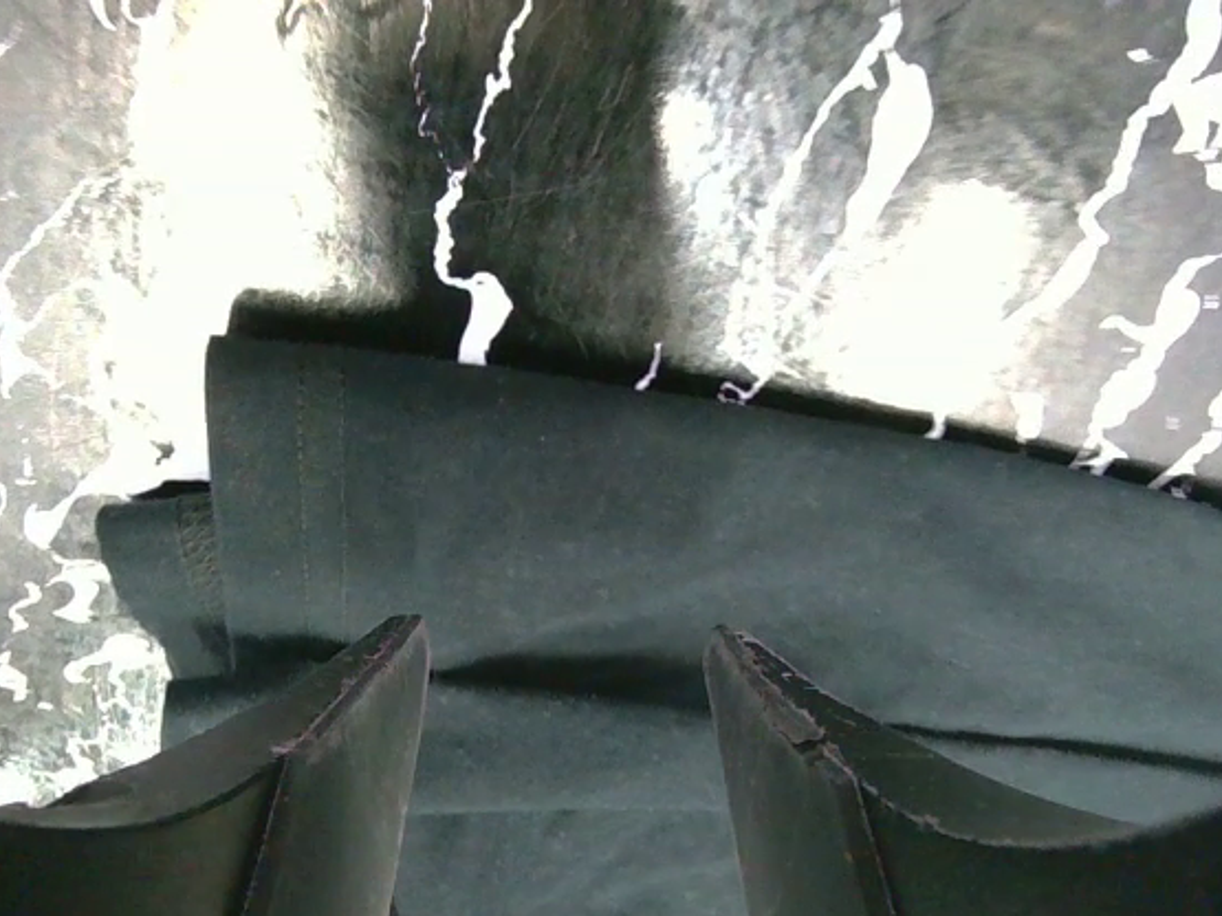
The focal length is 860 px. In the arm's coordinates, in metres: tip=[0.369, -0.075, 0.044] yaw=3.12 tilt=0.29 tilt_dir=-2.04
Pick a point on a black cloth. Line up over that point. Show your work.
Black cloth: pixel (1066, 628)
Where the gripper would land: (554, 576)
Offset right in the image ≈ 0.118 m
Offset up in the image ≈ -0.025 m
Image right, in the arm's axes = (cos(yaw), sin(yaw)) = (cos(3.12), sin(3.12)) = (-1.000, 0.022)
Image up, in the arm's axes = (-sin(yaw), cos(yaw)) = (-0.022, -1.000)
Move = offset right × image right + offset up × image up = 0.118 × (-1.000, 0.022) + (-0.025) × (-0.022, -1.000) = (-0.117, 0.028) m
Target = tip + move = (0.369, -0.075) + (-0.117, 0.028) = (0.252, -0.047) m
Distance to move = √((-0.117)² + 0.028²) = 0.120 m
Lined up before moving (within 0.02 m)? 0.120 ≥ 0.02, so no
